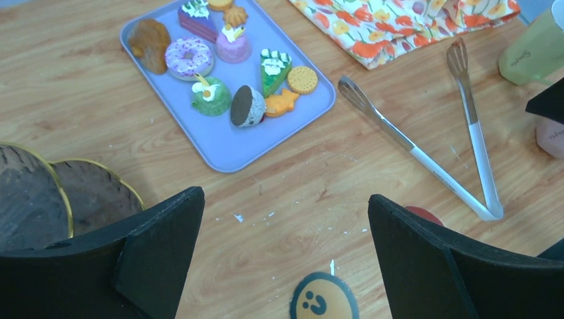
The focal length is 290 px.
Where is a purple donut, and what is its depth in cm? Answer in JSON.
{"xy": [189, 56], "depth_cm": 42.3}
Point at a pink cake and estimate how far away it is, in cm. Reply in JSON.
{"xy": [233, 49], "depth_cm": 43.1}
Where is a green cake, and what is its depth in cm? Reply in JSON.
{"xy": [275, 60], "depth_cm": 41.7}
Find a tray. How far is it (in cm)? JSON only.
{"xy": [229, 145], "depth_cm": 40.6}
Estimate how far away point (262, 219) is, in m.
0.38
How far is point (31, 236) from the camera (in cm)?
24.3
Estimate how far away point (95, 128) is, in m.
0.40
